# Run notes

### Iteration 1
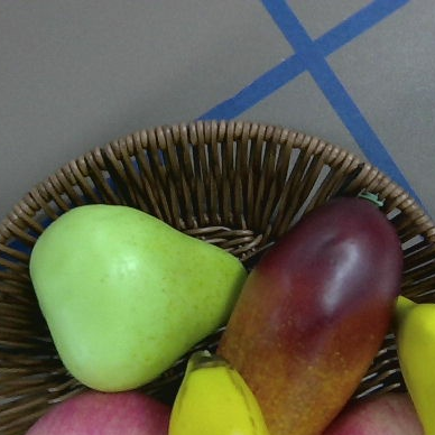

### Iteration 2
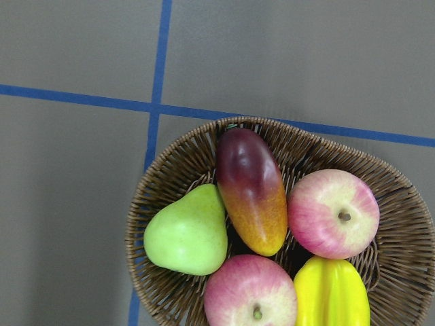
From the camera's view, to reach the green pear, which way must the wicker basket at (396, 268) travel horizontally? left
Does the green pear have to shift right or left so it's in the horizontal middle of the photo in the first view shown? right
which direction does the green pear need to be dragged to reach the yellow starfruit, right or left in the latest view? right
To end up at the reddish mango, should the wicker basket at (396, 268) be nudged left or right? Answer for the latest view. left
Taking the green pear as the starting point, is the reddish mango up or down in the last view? up
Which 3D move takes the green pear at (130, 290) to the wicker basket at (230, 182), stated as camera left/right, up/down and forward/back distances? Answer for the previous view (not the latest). right: 0.038 m; up: 0.048 m; forward: 0.049 m
